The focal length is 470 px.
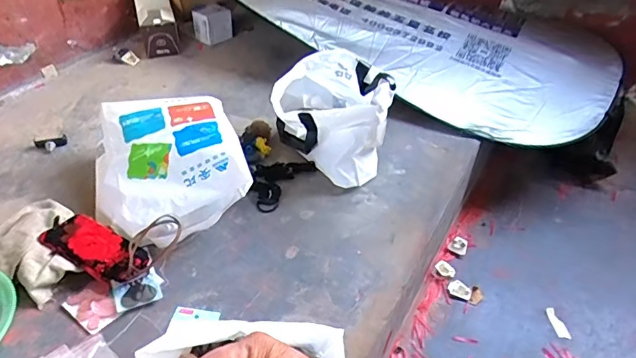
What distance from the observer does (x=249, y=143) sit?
1.155 m

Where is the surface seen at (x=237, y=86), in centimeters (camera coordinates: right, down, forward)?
(-24.7, -28.4, 143.3)

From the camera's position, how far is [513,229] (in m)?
1.223

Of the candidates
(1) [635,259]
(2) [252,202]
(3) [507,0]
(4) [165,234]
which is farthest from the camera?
(3) [507,0]

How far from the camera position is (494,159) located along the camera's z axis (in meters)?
1.295

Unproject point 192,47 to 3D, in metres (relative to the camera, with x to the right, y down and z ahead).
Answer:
(-0.447, -0.469, 1.668)

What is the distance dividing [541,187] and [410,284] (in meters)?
0.661

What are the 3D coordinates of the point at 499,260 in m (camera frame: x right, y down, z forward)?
(0.440, 0.197, 1.133)

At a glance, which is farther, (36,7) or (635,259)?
(36,7)

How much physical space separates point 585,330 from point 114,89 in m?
1.370

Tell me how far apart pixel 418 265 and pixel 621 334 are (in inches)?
19.46

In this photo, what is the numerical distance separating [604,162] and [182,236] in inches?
47.66

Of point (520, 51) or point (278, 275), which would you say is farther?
point (520, 51)

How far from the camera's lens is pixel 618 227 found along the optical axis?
1.247 meters

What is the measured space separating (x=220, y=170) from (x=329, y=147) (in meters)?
0.250

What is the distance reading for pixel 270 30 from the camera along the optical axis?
1.658 metres

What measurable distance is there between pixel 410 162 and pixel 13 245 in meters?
0.839

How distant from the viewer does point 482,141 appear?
124.2 cm

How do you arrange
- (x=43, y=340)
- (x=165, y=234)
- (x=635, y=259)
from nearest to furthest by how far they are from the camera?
(x=43, y=340), (x=165, y=234), (x=635, y=259)

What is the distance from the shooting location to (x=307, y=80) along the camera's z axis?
46.12 inches

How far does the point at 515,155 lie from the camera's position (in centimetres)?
128.4

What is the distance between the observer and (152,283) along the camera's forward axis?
83.2cm

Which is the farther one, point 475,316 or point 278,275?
point 475,316
